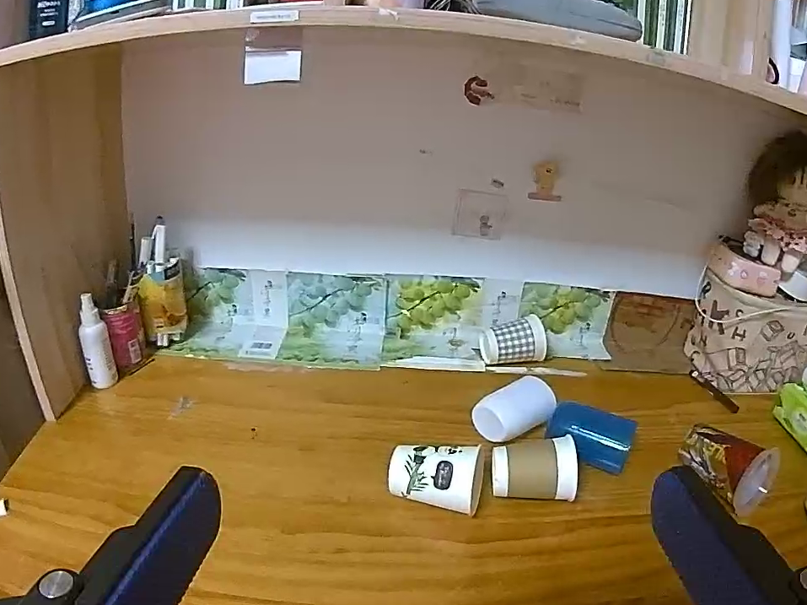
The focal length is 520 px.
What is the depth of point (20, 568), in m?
0.34
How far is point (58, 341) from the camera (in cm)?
53.8
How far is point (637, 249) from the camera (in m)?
0.76
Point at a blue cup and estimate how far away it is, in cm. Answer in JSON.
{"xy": [591, 434], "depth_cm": 54.9}
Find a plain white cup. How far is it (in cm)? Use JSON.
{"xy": [515, 408], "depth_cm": 58.5}
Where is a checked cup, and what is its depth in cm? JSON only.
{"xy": [515, 338], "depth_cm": 73.3}
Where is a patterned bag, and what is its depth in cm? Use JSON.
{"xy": [754, 342], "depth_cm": 68.0}
